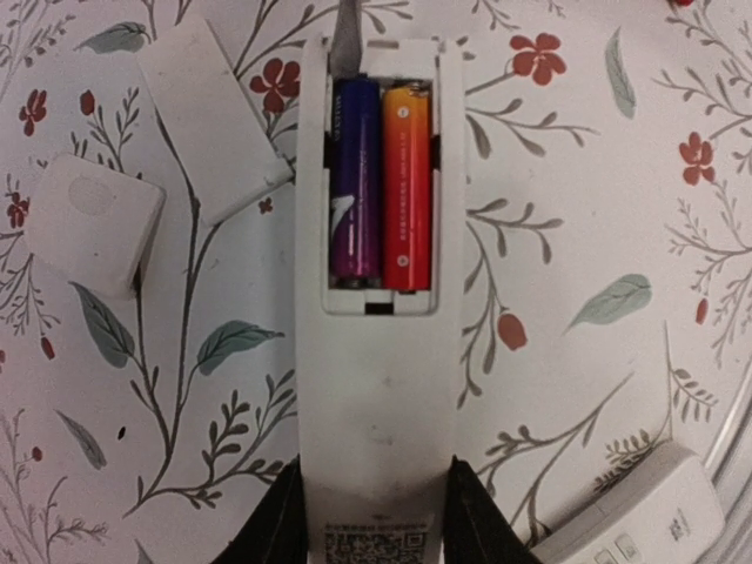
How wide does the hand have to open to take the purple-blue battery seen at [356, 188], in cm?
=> 1.0 centimeters
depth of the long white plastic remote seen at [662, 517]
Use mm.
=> 89 millimeters
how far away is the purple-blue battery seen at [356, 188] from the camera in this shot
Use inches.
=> 3.1 inches
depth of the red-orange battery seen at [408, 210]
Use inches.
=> 3.2 inches
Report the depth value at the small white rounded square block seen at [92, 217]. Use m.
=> 0.096 meters
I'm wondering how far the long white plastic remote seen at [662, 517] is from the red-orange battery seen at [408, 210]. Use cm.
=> 12.4 centimeters
